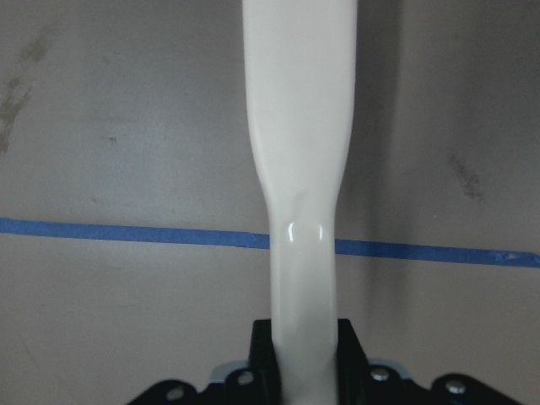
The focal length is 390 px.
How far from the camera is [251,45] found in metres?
0.13

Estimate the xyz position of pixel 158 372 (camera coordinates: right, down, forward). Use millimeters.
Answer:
(-78, 117, 270)

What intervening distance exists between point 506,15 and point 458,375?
0.643 feet

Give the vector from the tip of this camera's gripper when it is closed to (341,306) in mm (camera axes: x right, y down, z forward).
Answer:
(33, 10, 93)

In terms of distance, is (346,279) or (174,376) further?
(174,376)

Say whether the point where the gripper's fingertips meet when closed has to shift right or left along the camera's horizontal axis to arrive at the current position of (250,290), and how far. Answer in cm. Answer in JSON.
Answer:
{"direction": "left", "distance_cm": 2.6}

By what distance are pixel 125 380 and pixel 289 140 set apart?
0.23m

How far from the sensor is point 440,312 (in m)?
0.25

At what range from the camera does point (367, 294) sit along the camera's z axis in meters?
0.25

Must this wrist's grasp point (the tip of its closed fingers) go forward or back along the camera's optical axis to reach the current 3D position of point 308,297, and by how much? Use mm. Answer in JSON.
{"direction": "back", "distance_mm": 27}

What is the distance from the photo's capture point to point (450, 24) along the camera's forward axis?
0.21m

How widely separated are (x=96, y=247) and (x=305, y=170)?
6.81 inches

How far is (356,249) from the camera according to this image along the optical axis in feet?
0.80

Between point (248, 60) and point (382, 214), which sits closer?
point (248, 60)

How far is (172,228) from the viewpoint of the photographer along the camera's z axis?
0.803 ft

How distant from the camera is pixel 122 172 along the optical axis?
0.24 meters

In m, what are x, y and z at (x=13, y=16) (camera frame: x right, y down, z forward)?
(-0.144, -0.104, 0.217)

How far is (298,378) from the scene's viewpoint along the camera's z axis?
0.433 ft

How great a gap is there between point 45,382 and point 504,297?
0.32 meters

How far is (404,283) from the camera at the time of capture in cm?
24.8

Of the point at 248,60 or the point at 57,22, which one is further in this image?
the point at 57,22

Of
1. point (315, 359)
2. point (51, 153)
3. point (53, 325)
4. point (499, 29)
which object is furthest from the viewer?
point (53, 325)

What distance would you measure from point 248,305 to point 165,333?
0.06 m

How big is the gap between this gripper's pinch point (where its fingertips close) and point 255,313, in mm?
101

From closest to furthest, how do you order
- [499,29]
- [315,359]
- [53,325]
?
1. [315,359]
2. [499,29]
3. [53,325]

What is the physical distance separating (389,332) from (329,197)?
0.523 ft

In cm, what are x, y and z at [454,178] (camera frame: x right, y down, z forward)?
(10.8, -1.4, 23.2)
